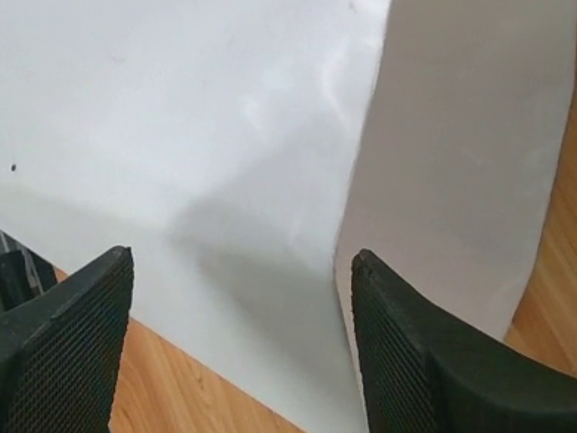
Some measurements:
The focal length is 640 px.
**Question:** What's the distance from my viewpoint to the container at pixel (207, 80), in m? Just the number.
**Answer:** 0.152

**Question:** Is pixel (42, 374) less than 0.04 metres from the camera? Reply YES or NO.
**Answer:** NO

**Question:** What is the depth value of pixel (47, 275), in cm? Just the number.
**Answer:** 45.6

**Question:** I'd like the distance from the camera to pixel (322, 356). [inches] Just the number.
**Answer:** 6.0

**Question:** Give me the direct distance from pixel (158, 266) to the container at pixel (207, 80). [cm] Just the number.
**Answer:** 5.2

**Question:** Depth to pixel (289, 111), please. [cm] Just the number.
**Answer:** 13.8

